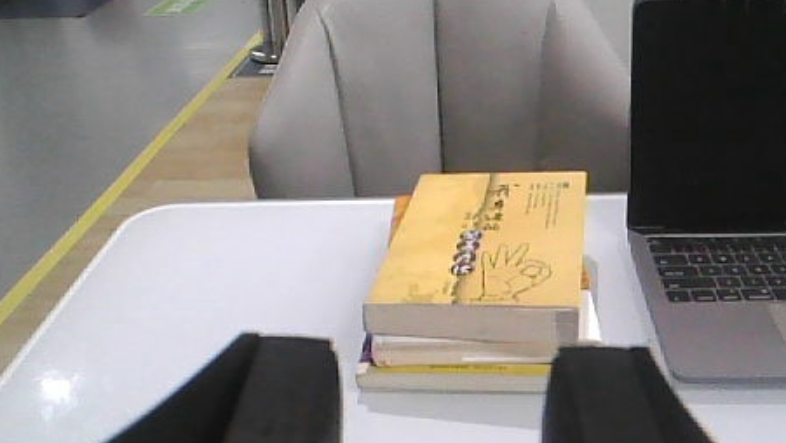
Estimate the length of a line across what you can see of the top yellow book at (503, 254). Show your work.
True size ≈ 14.3 cm
Opposite edges: (388, 248), (580, 258)
Size in the image = sqrt((580 - 388)^2 + (258 - 248)^2) = 192 px
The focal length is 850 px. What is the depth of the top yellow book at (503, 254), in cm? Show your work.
Depth = focal length * true size / size in the image = 850 * 14.3 / 192 = 63.3 cm
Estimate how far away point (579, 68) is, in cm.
104.8
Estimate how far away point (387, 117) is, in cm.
110.5
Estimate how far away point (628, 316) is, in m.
0.660
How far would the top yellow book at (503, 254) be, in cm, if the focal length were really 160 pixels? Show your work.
Depth = focal length * true size / size in the image = 160 * 14.3 / 192 = 11.9 cm
